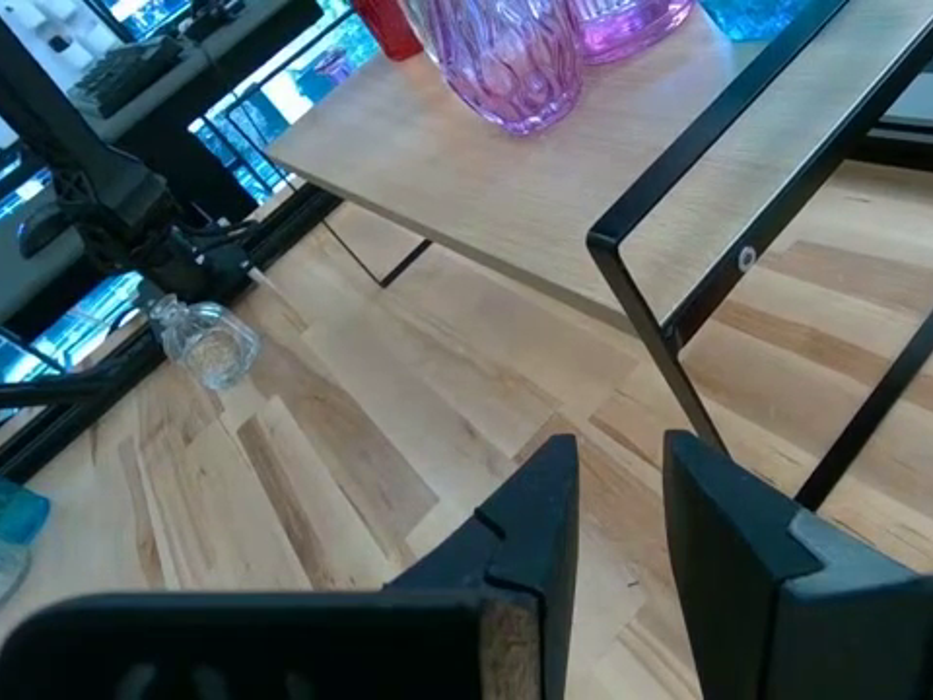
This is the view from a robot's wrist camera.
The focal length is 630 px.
- If the gripper wants to line up with the wider ribbed pink-purple jar-shaped vase at 502,41, which way should it move laterally?
A) right
B) left
- B
- If I jog the gripper right, will it be heading toward the red vase at 395,39?
A) Yes
B) No
- B
- Depth from the camera, the wider ribbed pink-purple jar-shaped vase at 502,41 as reference: is the red vase at 395,39 farther or closer?
A) closer
B) farther
- B
